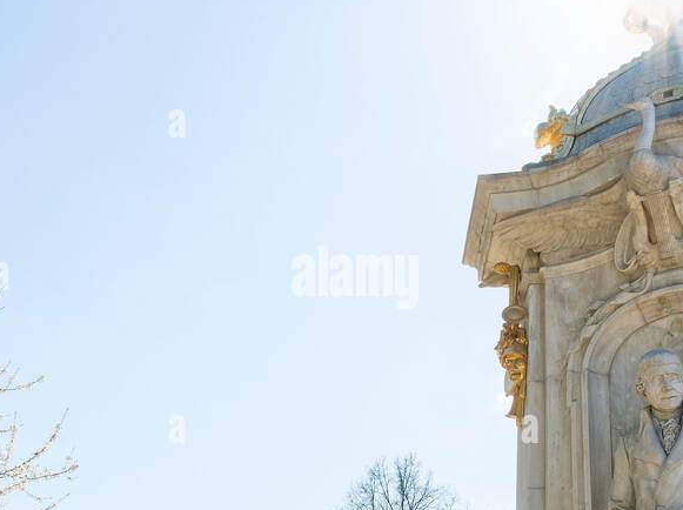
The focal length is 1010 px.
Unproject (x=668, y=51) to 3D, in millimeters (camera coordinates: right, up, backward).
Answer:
(2640, 1633, -8262)

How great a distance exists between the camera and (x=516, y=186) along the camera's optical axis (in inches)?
297

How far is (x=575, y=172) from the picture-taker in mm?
7365

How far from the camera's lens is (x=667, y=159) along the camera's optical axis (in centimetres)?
679

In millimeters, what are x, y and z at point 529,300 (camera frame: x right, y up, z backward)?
(1431, -349, -7645)

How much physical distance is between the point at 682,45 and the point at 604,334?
2720 millimetres

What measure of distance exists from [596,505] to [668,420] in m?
0.73

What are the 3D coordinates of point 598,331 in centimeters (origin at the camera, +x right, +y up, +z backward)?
(180, -54, -702)

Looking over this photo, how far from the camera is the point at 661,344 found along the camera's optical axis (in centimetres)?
685

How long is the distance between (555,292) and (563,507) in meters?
1.66

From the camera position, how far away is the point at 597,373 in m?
6.98

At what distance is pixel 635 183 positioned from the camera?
683 cm

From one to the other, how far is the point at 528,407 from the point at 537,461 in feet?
1.45

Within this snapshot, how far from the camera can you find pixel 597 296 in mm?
7254

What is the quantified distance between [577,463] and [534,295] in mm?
1440

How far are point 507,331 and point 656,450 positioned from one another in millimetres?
1803

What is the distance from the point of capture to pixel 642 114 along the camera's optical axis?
747cm

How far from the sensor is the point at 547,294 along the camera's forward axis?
753cm
